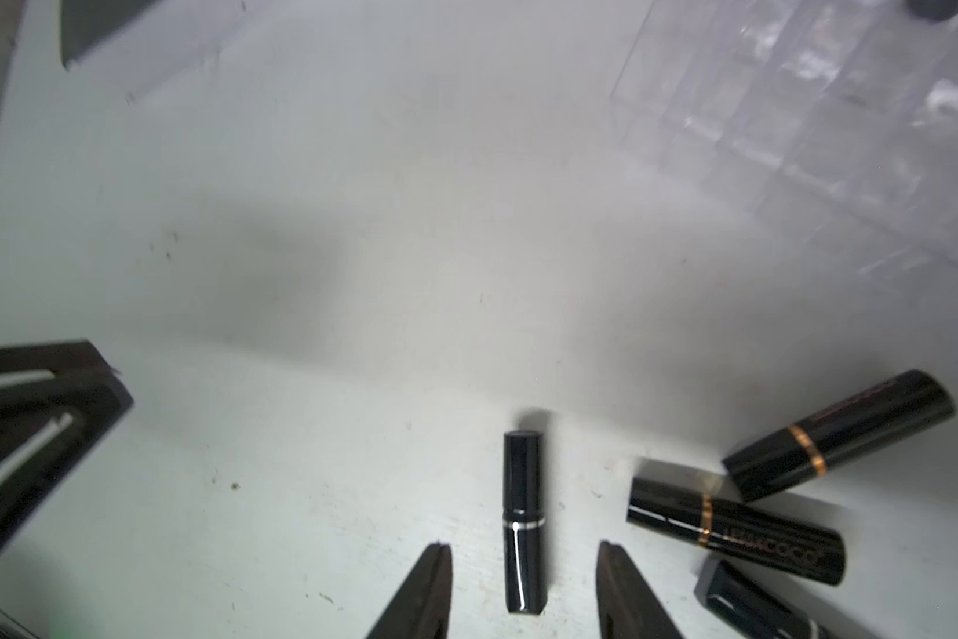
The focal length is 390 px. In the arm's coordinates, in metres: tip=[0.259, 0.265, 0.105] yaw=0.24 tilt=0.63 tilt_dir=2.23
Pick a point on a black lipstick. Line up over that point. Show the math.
Black lipstick: at (523, 518)
Where the gripper would land: (578, 477)
Offset right in the picture ≈ -0.023 m
Offset up in the picture ≈ -0.015 m
Picture right, in the arm's axes = (cos(yaw), sin(yaw)) = (cos(0.24), sin(0.24)) = (0.971, 0.238)
Picture up, in the arm's axes = (-sin(yaw), cos(yaw)) = (-0.238, 0.971)
Move = offset right × picture right + offset up × picture up = -0.023 × (0.971, 0.238) + (-0.015) × (-0.238, 0.971) = (-0.019, -0.020) m
Target = tip + move = (0.259, 0.265) + (-0.019, -0.020) = (0.240, 0.245) m
Length of the move = √((-0.019)² + (-0.020)²) = 0.028 m
Lined up already (within 0.02 m)? 0.028 ≥ 0.02, so no
